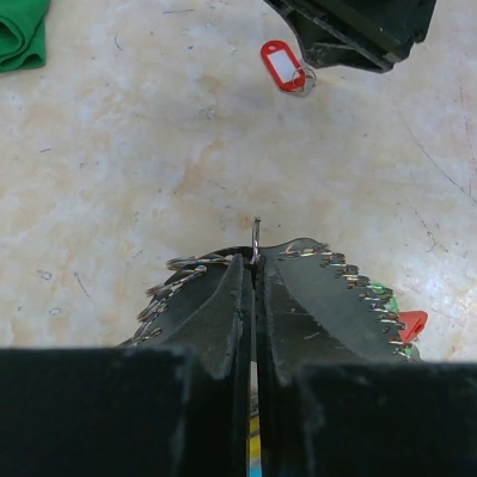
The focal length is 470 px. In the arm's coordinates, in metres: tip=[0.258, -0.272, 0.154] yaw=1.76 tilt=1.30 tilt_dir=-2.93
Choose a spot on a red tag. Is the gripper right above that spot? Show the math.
Red tag: at (280, 61)
Spot straight below the gripper: (278, 339)
Gap right in the image ≈ 0.005 m
Gap up in the image ≈ 0.202 m
Image right, in the arm's axes = (cos(yaw), sin(yaw)) = (cos(1.76), sin(1.76)) = (-0.188, 0.982)
Image up, in the arm's axes = (-sin(yaw), cos(yaw)) = (-0.982, -0.188)
Move = gap right · image right + gap up · image up = 0.005 · (-0.188, 0.982) + 0.202 · (-0.982, -0.188) = (-0.199, -0.033) m
New position = tip + move = (0.258, -0.272) + (-0.199, -0.033) = (0.059, -0.305) m
Length of the move = √((-0.199)² + (-0.033)²) = 0.202 m
Lined up (within 0.02 m)? 0.202 ≥ 0.02, so no
